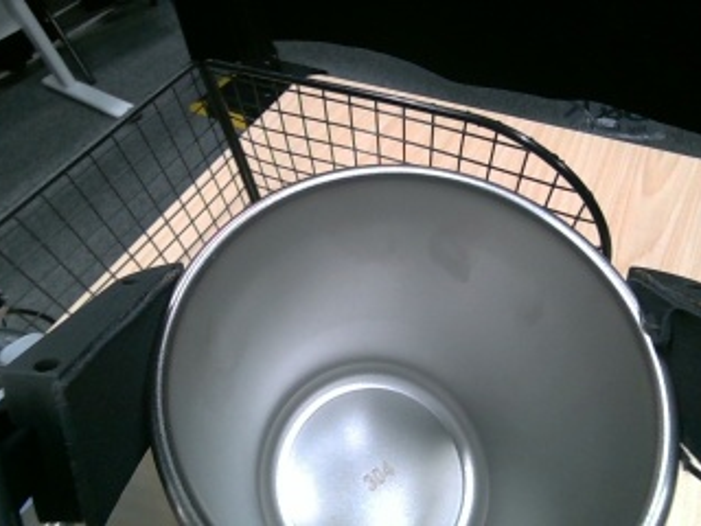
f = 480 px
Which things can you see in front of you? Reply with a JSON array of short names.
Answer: ["metal cup", "black gripper fingers", "black wire basket", "wooden tabletop", "grey carpet", "white furniture leg"]
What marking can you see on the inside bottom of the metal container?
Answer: The number 304 is marked on it.
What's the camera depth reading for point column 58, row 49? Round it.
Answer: 201 centimetres
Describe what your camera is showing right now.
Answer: A metal cup is seen from above between two black gripper fingers, with a black wire basket and a light wooden tabletop behind it.
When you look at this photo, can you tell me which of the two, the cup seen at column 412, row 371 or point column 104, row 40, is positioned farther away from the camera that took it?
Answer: Point column 104, row 40
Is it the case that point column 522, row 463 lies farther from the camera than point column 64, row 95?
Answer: No
